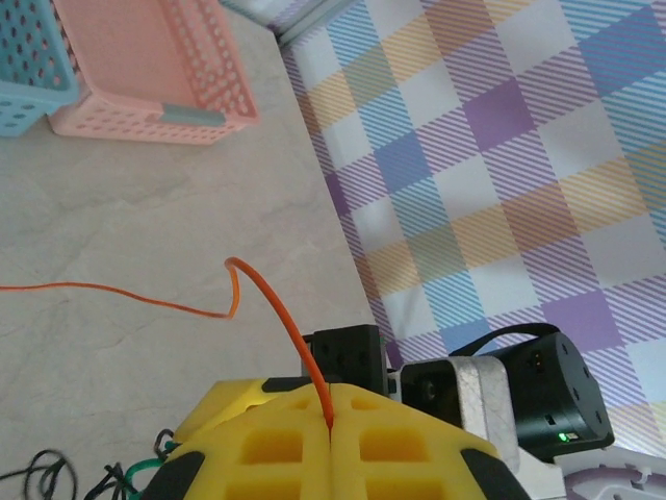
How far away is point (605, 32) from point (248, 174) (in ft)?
1.771

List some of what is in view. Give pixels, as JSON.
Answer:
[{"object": "orange cable", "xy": [282, 310]}]

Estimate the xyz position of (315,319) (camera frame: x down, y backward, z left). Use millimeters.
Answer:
(96, -583, 16)

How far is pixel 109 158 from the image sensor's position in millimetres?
399

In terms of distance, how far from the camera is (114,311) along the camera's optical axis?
0.355 m

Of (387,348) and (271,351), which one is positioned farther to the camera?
(387,348)

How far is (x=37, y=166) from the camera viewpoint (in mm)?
342

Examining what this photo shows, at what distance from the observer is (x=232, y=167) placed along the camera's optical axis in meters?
0.545

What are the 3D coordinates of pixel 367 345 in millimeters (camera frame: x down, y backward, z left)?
(45, -197, -20)

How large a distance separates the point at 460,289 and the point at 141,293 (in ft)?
1.726

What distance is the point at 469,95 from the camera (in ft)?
2.204

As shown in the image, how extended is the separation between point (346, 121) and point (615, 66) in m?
0.432

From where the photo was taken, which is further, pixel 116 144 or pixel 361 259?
pixel 361 259

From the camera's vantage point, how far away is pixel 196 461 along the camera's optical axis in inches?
2.39

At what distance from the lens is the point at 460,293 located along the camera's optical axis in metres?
0.714

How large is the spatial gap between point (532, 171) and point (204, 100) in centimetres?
49.7

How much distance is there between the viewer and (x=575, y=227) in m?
0.614

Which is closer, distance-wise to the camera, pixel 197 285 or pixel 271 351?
pixel 197 285
